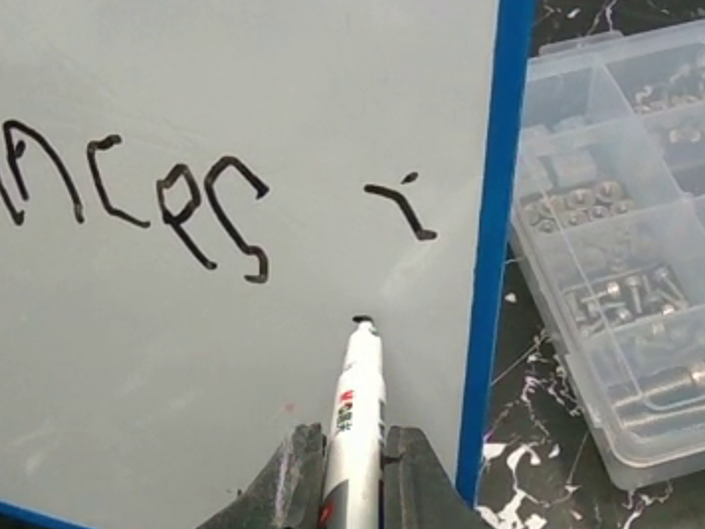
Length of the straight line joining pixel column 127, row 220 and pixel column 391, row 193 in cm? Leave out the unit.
7.0
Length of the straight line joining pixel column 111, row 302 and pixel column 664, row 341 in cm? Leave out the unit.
19.2
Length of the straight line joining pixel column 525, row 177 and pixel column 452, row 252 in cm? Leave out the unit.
18.8
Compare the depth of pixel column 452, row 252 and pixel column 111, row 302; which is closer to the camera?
pixel column 452, row 252
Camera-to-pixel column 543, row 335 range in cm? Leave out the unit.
35.9
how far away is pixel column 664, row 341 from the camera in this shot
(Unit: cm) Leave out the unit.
30.5
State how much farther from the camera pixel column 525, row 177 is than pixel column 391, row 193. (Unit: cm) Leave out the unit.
18.0
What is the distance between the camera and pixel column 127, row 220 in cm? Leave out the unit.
21.5
